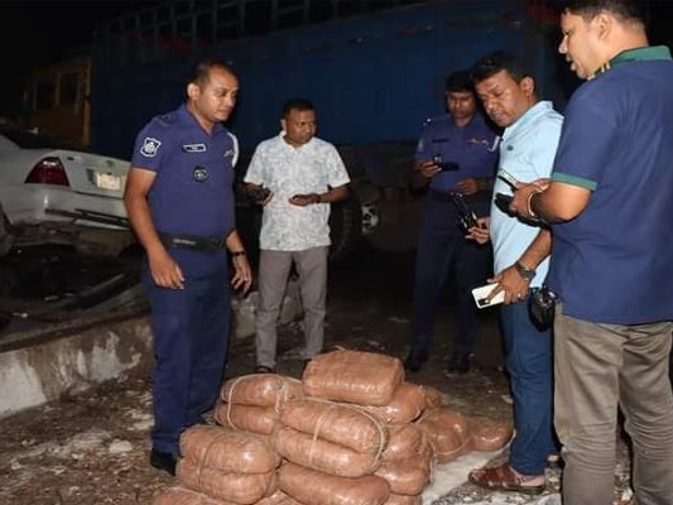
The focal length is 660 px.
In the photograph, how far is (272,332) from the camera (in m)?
4.51

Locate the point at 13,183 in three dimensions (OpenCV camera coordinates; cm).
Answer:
(-337, -72, 684)

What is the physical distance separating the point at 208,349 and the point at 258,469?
101 cm

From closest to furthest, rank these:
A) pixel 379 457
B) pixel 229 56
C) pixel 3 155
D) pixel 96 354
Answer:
pixel 379 457, pixel 96 354, pixel 3 155, pixel 229 56

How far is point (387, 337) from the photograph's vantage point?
5.45 metres

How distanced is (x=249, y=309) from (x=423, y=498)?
9.42 feet

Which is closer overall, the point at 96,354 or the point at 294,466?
the point at 294,466

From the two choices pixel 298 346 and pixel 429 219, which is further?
pixel 298 346

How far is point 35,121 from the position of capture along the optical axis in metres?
11.6

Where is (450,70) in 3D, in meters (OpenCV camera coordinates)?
(1.11, -1.78, 6.43)

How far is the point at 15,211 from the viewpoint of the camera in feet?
22.4

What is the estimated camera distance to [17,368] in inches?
153

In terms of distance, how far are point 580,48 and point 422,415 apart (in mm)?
1870

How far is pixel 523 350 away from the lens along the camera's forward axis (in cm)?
285

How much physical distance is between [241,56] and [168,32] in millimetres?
2003

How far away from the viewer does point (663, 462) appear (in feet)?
7.73

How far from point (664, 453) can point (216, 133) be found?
94.8 inches

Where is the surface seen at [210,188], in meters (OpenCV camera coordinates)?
(-0.62, -0.31, 3.24)

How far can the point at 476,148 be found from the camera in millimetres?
4298

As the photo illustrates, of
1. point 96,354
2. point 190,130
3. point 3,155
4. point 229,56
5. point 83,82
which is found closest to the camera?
point 190,130

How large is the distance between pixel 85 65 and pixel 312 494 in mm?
10539

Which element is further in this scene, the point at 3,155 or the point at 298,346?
the point at 3,155

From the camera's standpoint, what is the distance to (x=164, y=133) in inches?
122
